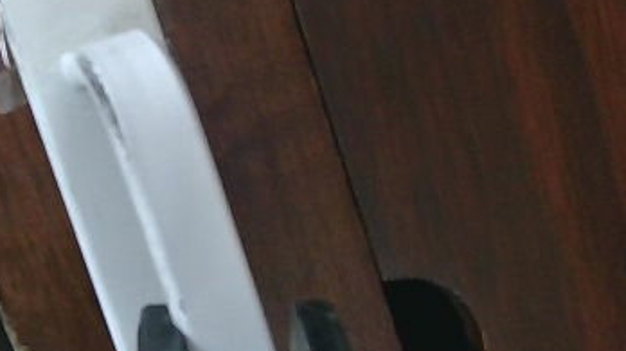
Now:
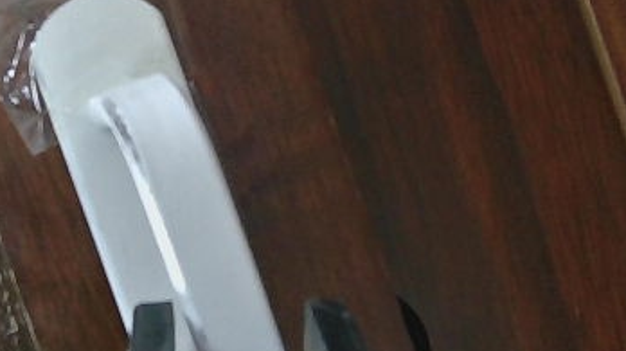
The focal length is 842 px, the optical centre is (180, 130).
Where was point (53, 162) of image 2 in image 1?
[21, 122]
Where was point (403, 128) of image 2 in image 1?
[460, 82]
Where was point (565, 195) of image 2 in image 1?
out of view
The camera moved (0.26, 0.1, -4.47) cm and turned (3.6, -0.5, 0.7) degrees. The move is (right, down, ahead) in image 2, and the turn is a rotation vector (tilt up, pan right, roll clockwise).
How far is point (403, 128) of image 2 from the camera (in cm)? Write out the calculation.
Same point in image 1: (460, 82)
Lens distortion: small
Corrected for the turn = (460, 82) rotated by (-3.6, 0.5, -0.7) degrees = (467, 131)
Disparity in x = 467 - 403 = 64 px
Pixels from centre = 467 - 180 = 287 px
Depth = (focal length * move right - pixels from centre * move ahead) / disparity = (842 * 0.26 - 287 * (-4.47)) / 64 = (218.92 - (-1282.89)) / 64 = 1501.81 / 64 = 23.5 cm
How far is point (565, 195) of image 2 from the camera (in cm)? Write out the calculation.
Same point in image 1: out of view, so can't triangulate
Depth ~ 24.2 cm
